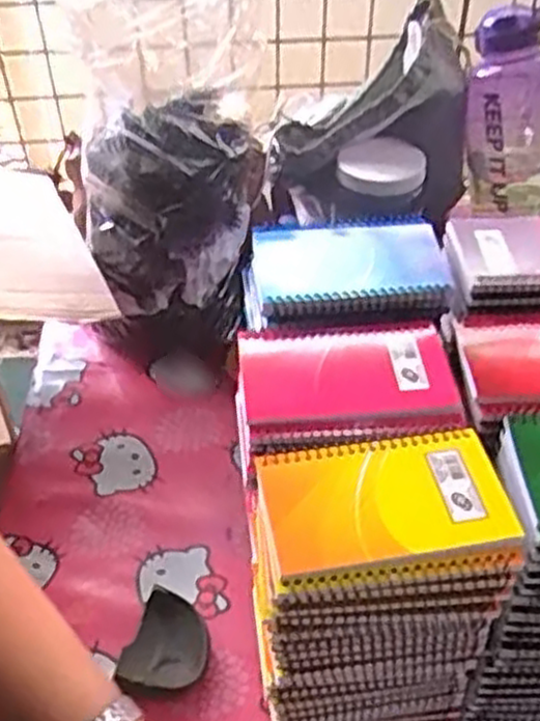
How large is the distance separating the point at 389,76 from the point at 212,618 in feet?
2.072

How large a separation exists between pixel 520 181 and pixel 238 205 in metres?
0.401

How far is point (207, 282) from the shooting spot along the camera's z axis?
2.733ft

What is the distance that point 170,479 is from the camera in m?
0.758

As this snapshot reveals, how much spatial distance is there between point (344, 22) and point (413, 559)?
30.20 inches

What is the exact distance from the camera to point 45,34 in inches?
38.05

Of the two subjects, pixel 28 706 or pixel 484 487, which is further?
pixel 484 487

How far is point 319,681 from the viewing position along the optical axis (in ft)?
1.568

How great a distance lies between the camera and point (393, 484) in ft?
1.472

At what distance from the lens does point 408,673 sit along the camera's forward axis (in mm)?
488

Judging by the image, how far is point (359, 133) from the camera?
2.891 feet

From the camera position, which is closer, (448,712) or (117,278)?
(448,712)

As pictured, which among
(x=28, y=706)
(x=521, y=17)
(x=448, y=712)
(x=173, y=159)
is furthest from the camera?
(x=521, y=17)

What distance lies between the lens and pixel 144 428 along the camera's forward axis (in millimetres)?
806

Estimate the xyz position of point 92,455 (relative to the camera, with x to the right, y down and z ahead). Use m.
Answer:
(-0.176, 0.097, 0.784)

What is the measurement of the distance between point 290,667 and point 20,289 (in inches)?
18.18

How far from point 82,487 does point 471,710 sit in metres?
0.407

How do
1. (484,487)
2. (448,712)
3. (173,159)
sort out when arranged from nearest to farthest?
(484,487)
(448,712)
(173,159)

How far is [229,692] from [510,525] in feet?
0.981

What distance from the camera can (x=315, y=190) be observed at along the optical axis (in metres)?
0.934

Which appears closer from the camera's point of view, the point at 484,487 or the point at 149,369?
the point at 484,487

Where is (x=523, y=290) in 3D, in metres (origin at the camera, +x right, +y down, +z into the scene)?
(0.171, -0.044, 0.548)

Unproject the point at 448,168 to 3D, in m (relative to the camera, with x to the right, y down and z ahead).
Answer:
(0.211, -0.222, 0.982)
